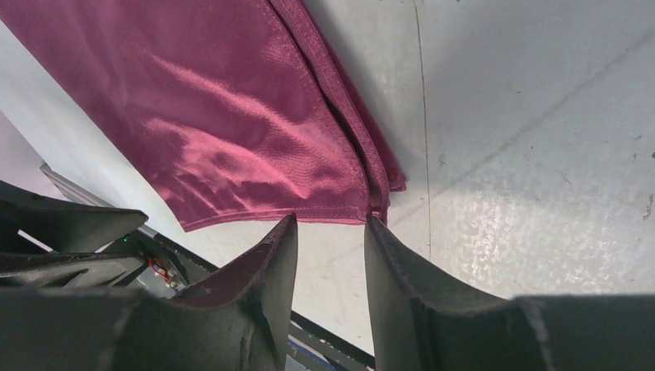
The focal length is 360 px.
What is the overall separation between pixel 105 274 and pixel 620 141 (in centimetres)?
32.2

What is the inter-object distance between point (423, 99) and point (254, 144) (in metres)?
0.100

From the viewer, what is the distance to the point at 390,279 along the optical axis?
0.085m

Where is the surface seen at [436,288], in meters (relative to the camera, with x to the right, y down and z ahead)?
(0.023, 0.022, 0.076)

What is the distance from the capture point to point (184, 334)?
4.4cm

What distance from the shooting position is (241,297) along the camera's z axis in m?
0.069

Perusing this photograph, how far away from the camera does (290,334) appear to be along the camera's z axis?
407mm

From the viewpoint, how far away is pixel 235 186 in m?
0.236

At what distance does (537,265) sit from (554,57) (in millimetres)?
84

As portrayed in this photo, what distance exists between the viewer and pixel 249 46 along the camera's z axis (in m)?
0.148

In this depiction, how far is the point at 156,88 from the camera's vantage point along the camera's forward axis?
21.4 cm

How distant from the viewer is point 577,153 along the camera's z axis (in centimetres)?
10.2

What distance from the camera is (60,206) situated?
294 mm

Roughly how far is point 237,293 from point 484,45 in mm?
91

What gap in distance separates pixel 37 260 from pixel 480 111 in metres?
0.295

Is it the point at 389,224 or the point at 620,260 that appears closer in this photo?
the point at 620,260

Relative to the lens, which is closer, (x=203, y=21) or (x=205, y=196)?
(x=203, y=21)

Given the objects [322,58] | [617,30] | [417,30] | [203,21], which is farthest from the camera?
[203,21]

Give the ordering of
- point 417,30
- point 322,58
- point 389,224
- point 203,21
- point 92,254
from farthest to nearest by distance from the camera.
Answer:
point 92,254
point 389,224
point 203,21
point 322,58
point 417,30

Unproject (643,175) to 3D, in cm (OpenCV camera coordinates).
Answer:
(8.7, -0.3, 9.5)

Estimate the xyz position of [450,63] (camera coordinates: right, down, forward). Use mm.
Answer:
(37, -37, 107)

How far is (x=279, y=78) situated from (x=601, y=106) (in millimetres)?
111

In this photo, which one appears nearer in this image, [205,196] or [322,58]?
[322,58]
